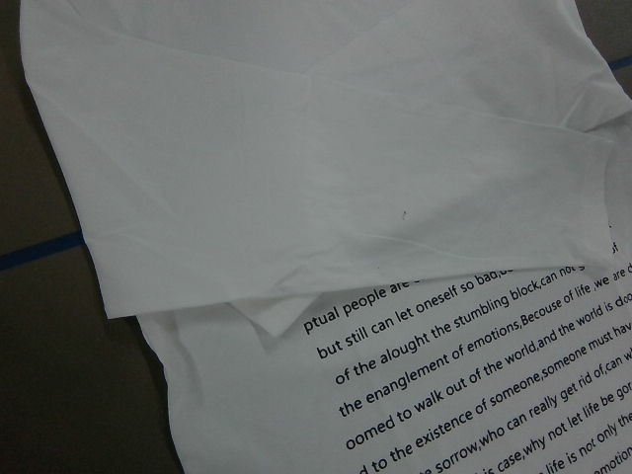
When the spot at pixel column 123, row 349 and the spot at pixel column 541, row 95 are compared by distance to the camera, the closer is the spot at pixel column 123, row 349.
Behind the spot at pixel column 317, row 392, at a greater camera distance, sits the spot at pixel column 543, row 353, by 5 centimetres.
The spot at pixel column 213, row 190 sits 34 centimetres from the camera.
